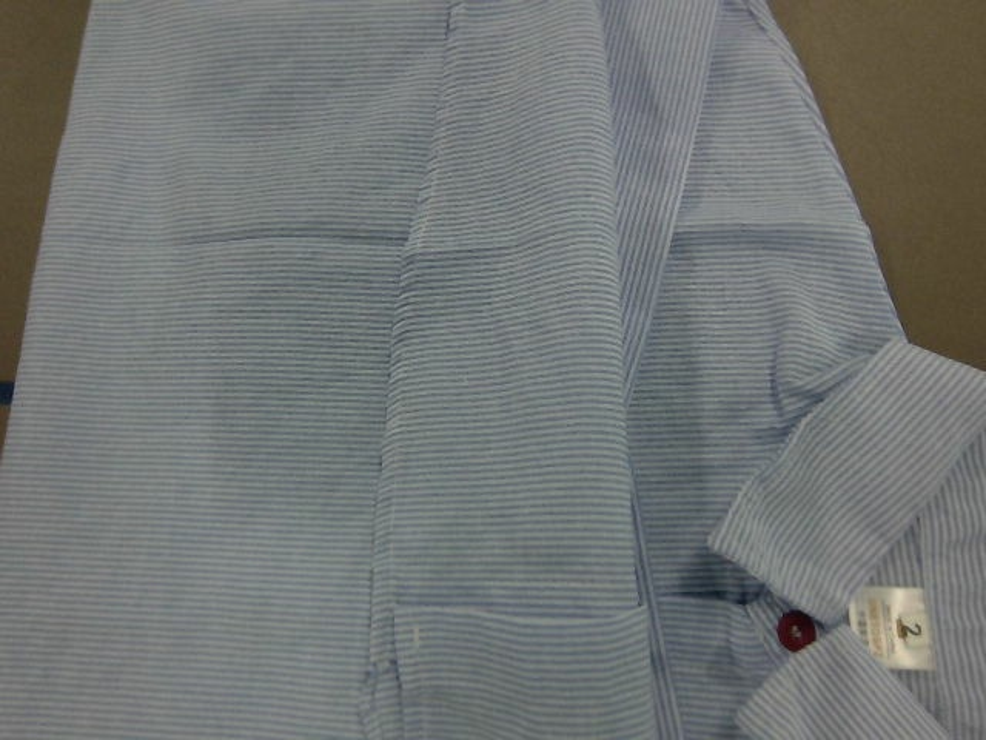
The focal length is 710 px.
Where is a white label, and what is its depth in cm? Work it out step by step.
Pixel: (894, 629)
Opposite edges: (892, 586), (892, 669)
Apparent span = 669 - 586 = 83 px
Actual span ~ 2.6 cm
Distance = focal length * actual span / apparent span = 710 * 2.6 / 83 = 22.2 cm
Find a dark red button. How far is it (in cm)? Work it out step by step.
Pixel: (795, 626)
Opposite edges: (777, 631), (817, 631)
Apparent span = 817 - 777 = 40 px
Actual span ~ 1.3 cm
Distance = focal length * actual span / apparent span = 710 * 1.3 / 40 = 23.1 cm
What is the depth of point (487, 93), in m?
0.29
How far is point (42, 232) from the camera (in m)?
0.32
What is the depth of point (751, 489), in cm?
23.9
